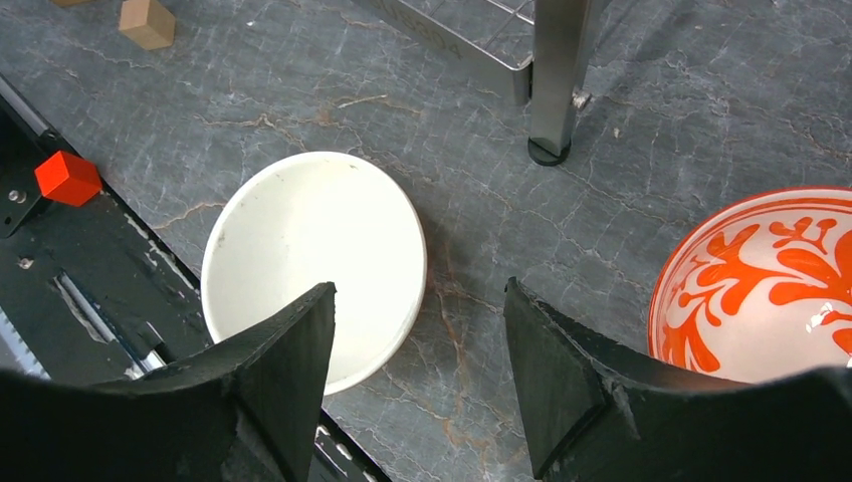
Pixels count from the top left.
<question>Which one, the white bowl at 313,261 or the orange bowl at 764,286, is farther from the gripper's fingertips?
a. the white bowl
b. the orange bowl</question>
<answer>b</answer>
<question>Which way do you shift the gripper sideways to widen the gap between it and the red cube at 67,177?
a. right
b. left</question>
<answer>a</answer>
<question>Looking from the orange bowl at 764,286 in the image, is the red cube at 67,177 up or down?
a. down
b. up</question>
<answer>b</answer>
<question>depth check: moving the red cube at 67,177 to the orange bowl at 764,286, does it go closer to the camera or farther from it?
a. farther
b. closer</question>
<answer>b</answer>
